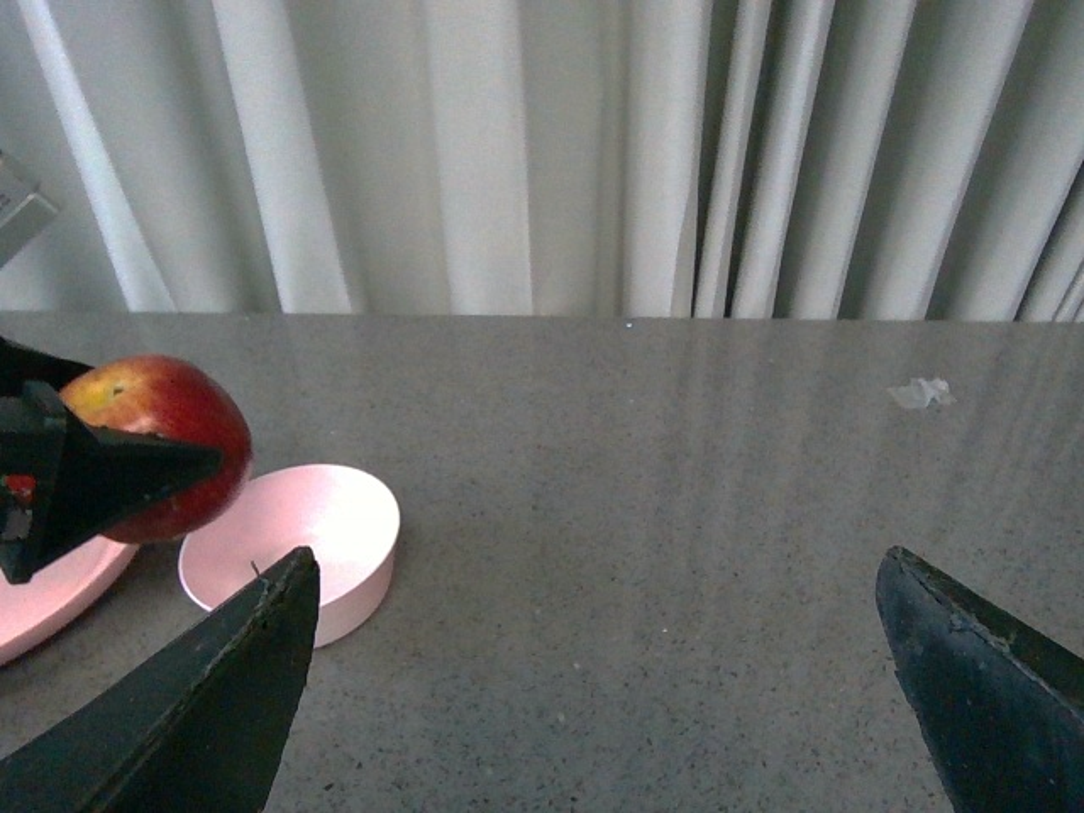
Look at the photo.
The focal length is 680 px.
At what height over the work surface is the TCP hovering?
I'd estimate 232 mm.
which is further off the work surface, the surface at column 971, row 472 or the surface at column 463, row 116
It's the surface at column 463, row 116.
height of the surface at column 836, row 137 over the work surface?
It's 180 mm up.
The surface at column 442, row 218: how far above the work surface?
It's 98 mm up.
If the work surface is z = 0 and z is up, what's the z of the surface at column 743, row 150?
Its height is 169 mm.
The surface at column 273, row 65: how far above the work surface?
Its height is 235 mm.
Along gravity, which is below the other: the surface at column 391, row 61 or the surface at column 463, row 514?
It's the surface at column 463, row 514.
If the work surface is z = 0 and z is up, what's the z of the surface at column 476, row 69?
It's 231 mm up.
